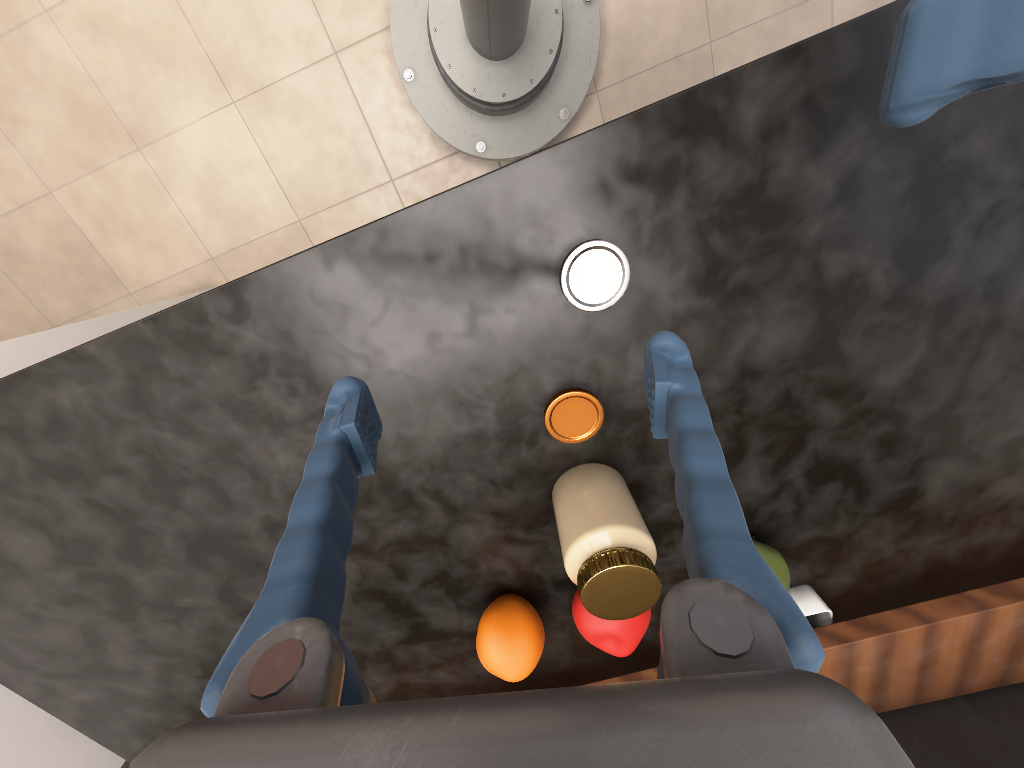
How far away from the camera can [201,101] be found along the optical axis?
103.8 centimetres

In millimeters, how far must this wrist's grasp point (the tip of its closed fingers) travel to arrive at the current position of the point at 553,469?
267

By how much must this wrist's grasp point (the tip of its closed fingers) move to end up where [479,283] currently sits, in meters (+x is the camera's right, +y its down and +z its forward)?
(-0.027, -0.089, 0.158)

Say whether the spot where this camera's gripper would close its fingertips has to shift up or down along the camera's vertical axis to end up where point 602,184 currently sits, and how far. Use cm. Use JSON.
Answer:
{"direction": "up", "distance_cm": 16.2}

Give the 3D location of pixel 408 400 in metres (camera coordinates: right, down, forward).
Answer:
(-0.105, 0.017, 0.380)

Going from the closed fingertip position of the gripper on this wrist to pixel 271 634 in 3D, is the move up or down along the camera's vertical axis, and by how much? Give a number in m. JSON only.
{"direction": "down", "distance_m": 0.048}

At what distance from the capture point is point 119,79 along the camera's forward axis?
1.013 metres

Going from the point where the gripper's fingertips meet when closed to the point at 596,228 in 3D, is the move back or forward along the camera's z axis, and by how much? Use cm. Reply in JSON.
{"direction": "forward", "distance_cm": 14.2}

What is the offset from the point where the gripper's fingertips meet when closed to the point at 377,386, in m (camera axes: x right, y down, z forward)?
(-0.131, 0.003, 0.196)

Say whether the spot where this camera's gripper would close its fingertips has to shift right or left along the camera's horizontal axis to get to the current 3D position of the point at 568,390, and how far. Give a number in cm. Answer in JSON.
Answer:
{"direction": "right", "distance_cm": 5.8}

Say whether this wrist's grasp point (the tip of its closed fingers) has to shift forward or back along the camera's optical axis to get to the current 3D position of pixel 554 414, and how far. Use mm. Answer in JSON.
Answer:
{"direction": "forward", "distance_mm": 199}

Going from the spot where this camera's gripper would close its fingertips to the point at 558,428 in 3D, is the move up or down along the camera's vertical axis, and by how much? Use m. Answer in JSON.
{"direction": "down", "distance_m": 0.046}

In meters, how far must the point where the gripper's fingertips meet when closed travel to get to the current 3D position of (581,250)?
0.184

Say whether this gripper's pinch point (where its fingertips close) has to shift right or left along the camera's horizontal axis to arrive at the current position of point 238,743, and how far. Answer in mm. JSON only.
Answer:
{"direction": "left", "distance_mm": 33}

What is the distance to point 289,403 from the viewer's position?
377 mm

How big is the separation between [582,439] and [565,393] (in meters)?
0.056

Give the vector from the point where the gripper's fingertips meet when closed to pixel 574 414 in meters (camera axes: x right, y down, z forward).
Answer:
(0.065, 0.031, 0.199)

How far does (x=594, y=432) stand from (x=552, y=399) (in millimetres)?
58

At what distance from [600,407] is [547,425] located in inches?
2.19

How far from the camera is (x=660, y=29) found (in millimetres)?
1005
